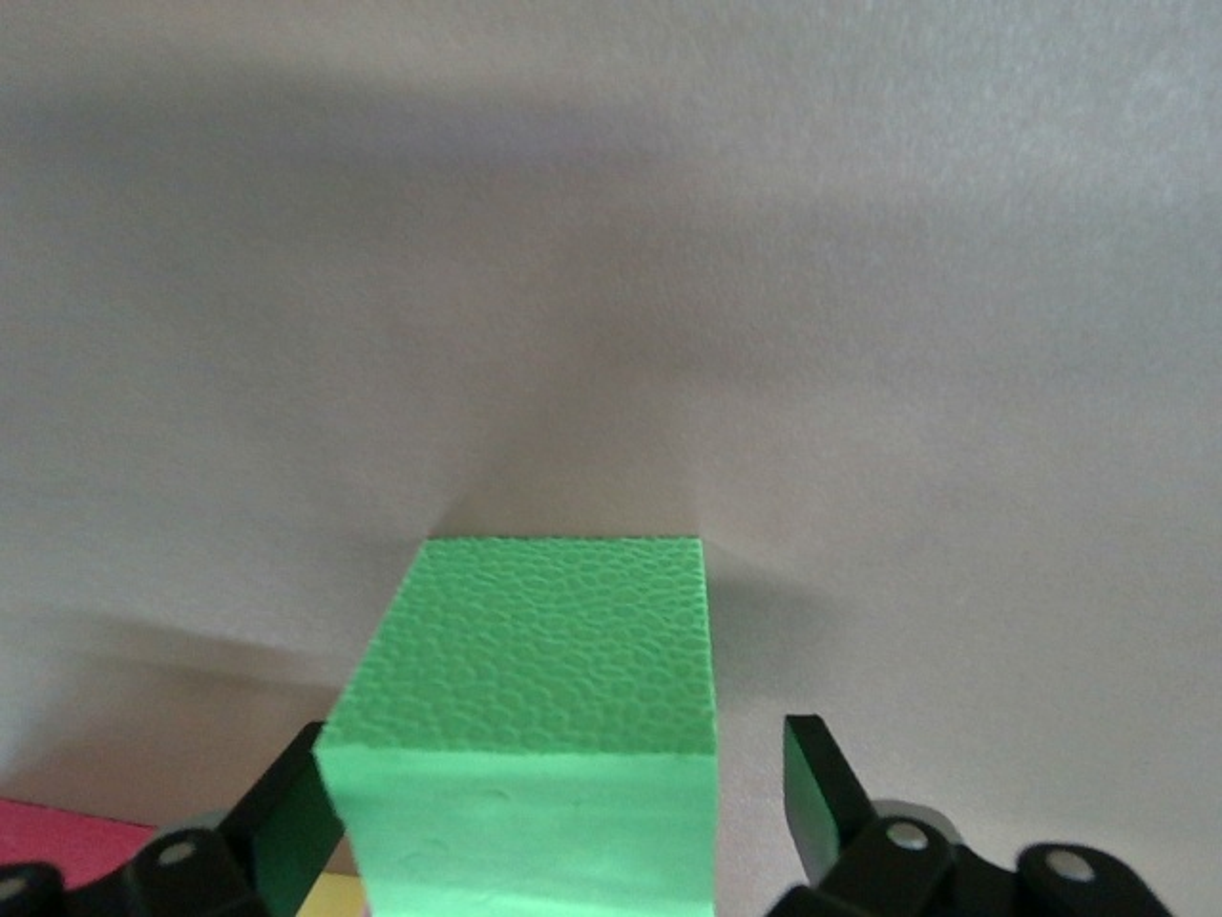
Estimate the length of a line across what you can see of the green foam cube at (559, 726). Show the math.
True size ~ 5.6 cm
Edges: (327, 726), (715, 726)
Size in pixels = 715 - 327 = 388 px
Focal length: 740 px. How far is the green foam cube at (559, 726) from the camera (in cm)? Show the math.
Depth = focal length * true size / size in pixels = 740 * 5.6 / 388 = 10.7 cm
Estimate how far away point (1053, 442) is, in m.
0.143
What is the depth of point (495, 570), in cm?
14.7
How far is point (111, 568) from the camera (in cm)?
16.7
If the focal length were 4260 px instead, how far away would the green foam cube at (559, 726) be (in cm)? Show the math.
Depth = focal length * true size / size in pixels = 4260 * 5.6 / 388 = 61.5 cm
